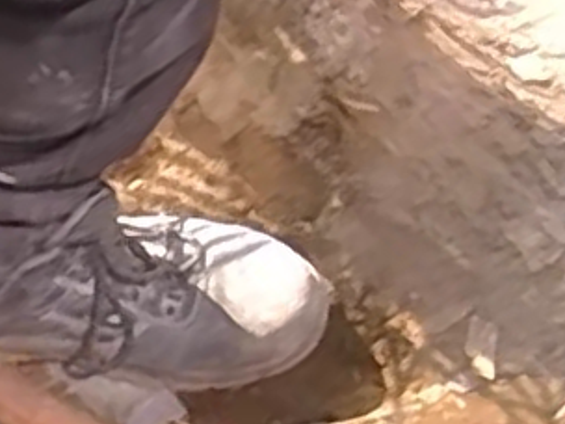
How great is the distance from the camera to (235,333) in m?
0.702

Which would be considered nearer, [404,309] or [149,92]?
[149,92]

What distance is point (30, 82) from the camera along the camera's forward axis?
0.471 m

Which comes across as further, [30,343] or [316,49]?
[316,49]

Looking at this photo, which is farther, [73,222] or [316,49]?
[316,49]

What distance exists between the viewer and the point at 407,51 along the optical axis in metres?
0.970

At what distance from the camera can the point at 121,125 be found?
21.04 inches

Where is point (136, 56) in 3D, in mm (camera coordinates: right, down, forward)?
(-59, -64, 464)

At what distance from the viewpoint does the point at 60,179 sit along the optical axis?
0.550 m

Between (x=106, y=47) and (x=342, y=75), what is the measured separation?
0.416m

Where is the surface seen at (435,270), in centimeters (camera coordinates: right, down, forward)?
(11.7, 4.5, 82.9)

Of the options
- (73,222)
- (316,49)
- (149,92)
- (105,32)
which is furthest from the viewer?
(316,49)

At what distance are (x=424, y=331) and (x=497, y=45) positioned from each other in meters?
0.396

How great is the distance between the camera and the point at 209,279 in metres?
0.703

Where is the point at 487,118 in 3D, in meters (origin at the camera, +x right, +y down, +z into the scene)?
(0.187, -0.086, 0.990)

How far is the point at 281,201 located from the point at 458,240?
14.7 cm

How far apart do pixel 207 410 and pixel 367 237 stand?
0.172 m

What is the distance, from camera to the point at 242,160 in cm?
79.4

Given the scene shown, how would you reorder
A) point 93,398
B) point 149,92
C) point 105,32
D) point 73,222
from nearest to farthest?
point 105,32, point 149,92, point 73,222, point 93,398

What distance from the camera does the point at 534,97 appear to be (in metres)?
1.060

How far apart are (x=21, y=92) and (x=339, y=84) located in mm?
384

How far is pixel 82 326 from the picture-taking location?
0.659m

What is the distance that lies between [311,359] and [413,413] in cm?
8.3
